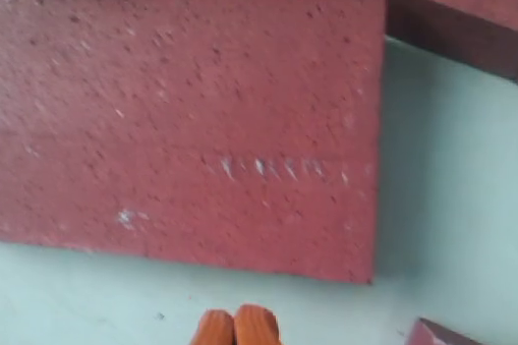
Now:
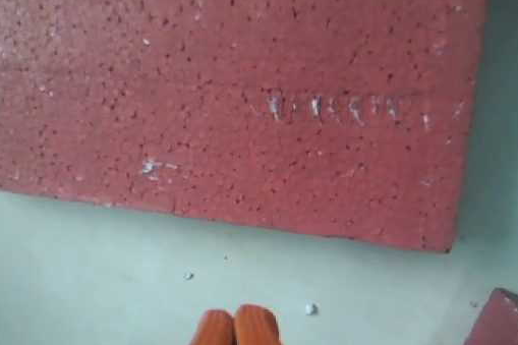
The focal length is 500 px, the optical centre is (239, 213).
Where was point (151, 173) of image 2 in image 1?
[126, 222]
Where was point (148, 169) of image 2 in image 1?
[123, 219]
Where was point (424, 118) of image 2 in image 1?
[343, 176]
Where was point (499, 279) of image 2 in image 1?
[417, 309]
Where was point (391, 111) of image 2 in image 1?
[318, 170]
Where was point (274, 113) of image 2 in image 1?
[226, 171]
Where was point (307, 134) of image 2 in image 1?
[254, 189]
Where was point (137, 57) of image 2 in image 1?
[112, 125]
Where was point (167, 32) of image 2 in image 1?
[136, 105]
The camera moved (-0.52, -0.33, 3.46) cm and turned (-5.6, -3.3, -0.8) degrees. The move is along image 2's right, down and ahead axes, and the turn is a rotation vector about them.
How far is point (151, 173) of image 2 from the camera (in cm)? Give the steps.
Match in image 1: (126, 222)
Lens distortion: small
Without the rotation = (126, 222) rotated by (5.6, 3.3, 0.8) degrees = (156, 172)
Shift in x = 156 − 151 = 5 px, too small to triangulate
Estimated depth ≈ 19.3 cm
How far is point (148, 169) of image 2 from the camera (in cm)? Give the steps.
Match in image 1: (123, 219)
Lens distortion: small
Without the rotation = (123, 219) rotated by (5.6, 3.3, 0.8) degrees = (153, 169)
Shift in x = 153 − 148 = 5 px, too small to triangulate
Estimated depth ≈ 19.3 cm
